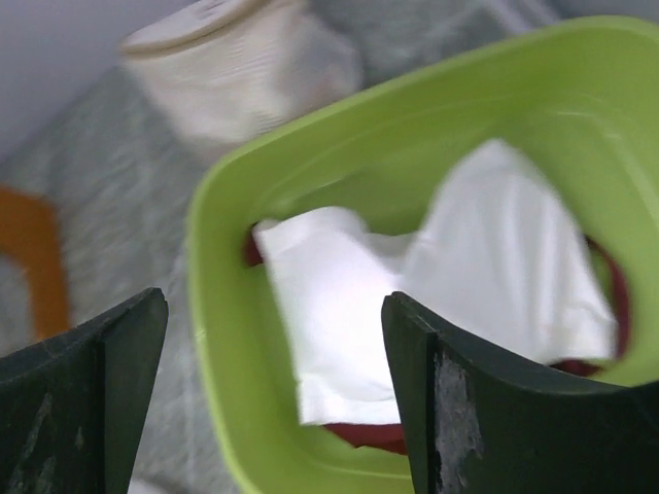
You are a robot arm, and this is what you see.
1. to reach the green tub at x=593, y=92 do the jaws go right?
Yep
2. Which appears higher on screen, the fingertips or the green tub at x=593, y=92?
The green tub at x=593, y=92
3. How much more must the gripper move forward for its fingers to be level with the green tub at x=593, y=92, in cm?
20.6 centimetres
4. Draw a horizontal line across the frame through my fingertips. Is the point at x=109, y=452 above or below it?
Below
